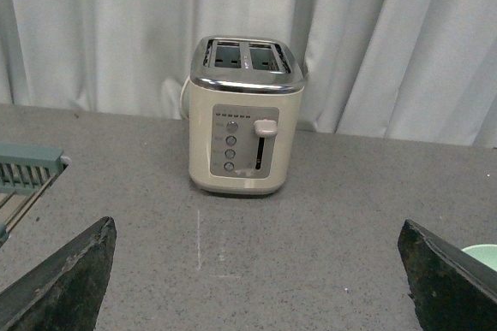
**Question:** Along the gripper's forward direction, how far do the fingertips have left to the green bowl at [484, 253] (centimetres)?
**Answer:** 20.7 centimetres.

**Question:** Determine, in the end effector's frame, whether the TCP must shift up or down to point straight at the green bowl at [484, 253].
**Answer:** Down.

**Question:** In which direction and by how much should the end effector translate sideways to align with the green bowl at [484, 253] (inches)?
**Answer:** Right 11.5 inches.

